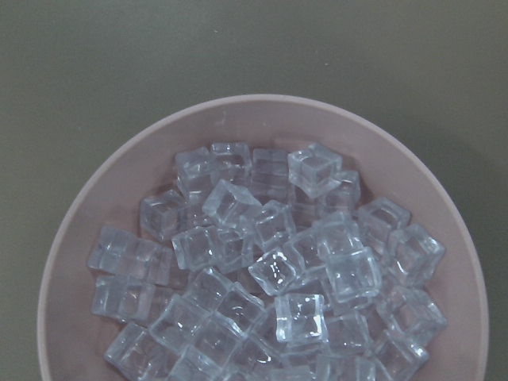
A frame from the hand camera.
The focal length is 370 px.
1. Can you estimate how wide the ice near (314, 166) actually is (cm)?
3 centimetres
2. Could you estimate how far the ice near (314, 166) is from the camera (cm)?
20 centimetres
